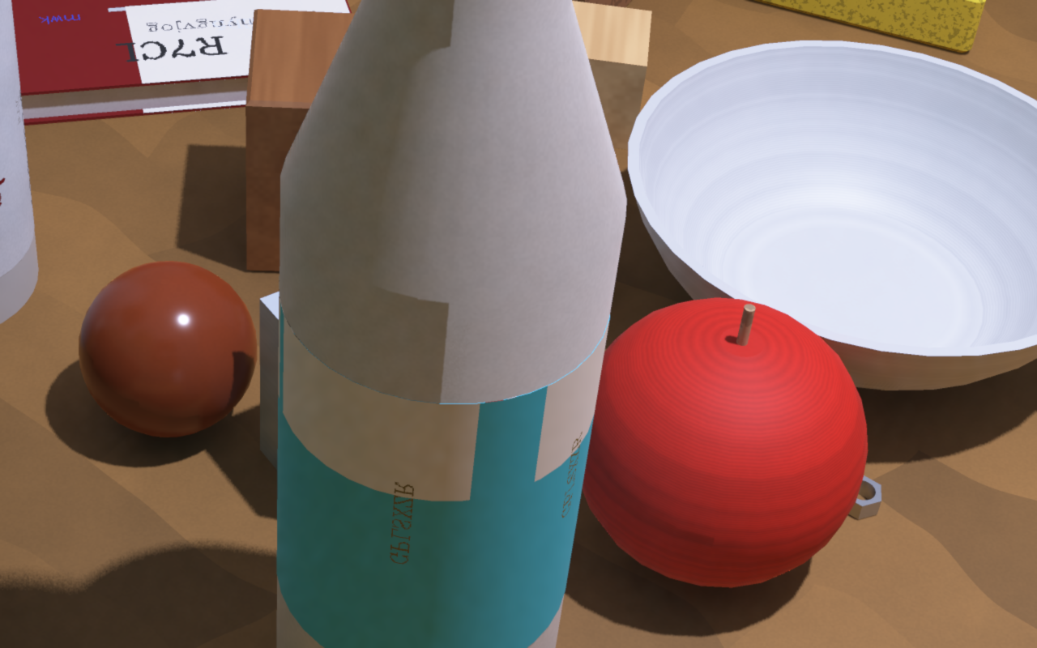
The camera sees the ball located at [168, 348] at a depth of four hundred thirty-eight millimetres.
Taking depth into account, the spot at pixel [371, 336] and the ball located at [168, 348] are one hundred thirty-eight millimetres apart.
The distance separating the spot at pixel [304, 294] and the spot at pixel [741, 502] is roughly one hundred twenty-nine millimetres.
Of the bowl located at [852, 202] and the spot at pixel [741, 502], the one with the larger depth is the bowl located at [852, 202].
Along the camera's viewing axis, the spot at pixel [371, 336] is three hundred twelve millimetres out.
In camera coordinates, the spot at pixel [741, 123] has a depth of five hundred forty-eight millimetres.
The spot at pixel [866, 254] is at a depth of five hundred thirty-nine millimetres.
